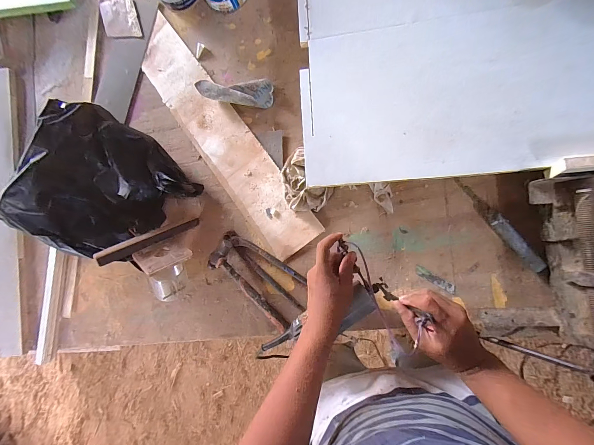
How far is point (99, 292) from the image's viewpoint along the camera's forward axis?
68.5 cm

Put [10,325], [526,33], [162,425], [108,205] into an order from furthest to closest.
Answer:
[162,425] > [10,325] > [108,205] > [526,33]

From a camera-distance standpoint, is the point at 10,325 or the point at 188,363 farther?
the point at 188,363

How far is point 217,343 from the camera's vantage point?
141.1 centimetres

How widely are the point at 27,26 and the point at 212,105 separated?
557 mm

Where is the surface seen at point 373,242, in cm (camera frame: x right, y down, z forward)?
(15.5, 4.0, 58.2)

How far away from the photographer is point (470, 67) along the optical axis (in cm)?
49.1

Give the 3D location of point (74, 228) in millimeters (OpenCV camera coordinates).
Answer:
(-480, 12, 619)

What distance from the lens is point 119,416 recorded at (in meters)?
1.47

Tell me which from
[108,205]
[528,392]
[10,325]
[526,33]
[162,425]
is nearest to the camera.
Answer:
[528,392]

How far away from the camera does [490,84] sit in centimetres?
48.8

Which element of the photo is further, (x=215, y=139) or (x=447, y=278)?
(x=215, y=139)

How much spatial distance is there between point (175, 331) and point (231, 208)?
304 millimetres

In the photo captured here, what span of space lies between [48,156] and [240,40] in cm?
46.0

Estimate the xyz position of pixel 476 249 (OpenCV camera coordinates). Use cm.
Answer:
(34.0, 5.1, 54.5)

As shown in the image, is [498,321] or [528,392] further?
[498,321]

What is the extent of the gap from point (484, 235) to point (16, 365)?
7.382 ft

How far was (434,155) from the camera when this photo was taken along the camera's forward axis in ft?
1.64

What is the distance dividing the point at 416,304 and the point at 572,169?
31.6cm

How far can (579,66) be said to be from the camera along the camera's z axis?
1.535 ft

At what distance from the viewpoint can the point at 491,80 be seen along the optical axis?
487 mm

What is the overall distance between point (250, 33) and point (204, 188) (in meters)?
0.36

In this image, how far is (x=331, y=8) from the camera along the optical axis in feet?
1.78
